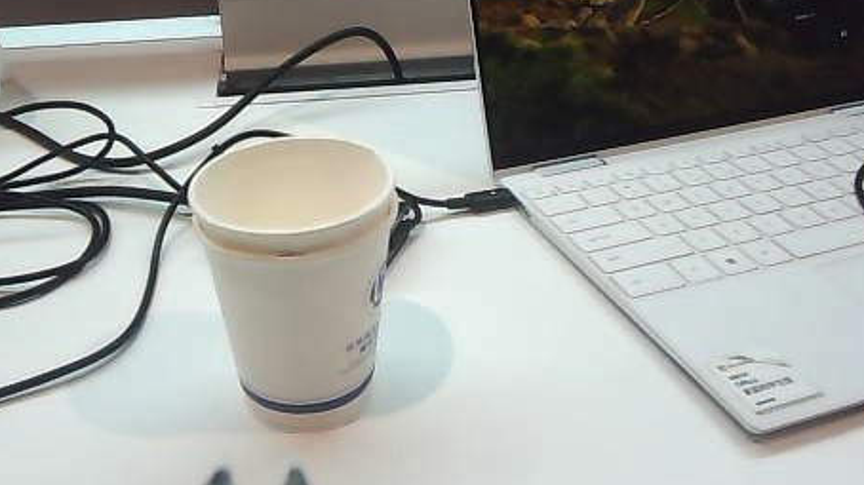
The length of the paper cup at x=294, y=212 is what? About 11.0 centimetres.
